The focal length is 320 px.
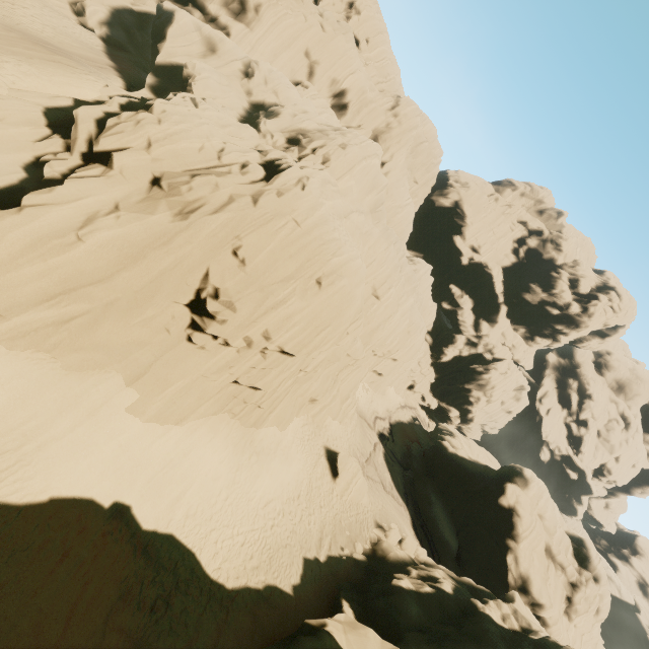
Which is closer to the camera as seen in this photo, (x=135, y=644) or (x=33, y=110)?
(x=135, y=644)

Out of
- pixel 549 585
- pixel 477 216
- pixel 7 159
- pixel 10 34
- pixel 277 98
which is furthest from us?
pixel 477 216

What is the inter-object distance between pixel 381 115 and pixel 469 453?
41736 mm

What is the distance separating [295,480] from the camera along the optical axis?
2106 centimetres

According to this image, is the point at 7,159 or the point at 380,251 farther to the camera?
the point at 380,251

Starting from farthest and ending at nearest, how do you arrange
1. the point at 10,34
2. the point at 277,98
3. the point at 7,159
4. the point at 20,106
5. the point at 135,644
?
the point at 277,98 → the point at 10,34 → the point at 20,106 → the point at 7,159 → the point at 135,644

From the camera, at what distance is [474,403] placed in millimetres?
55656

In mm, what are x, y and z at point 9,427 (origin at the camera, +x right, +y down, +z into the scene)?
(-9112, 2979, 9391)

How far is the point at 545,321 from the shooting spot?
179ft

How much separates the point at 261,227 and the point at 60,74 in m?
14.8

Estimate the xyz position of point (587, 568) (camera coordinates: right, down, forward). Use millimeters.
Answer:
(23809, 22065, 29359)

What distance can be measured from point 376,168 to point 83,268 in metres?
21.1

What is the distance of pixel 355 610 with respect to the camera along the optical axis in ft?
50.9

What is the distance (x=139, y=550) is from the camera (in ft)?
38.5

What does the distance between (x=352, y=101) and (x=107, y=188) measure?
1292 inches

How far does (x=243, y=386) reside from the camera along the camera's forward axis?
16.3 meters

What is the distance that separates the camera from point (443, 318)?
2522 inches

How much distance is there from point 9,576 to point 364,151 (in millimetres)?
24880

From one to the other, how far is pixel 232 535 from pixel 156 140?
59.5 ft

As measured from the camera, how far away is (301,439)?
23859mm

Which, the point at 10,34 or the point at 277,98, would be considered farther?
the point at 277,98

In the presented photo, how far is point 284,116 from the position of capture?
21.6 m

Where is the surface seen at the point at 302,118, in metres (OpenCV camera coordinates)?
(-1.46, -13.86, 21.80)
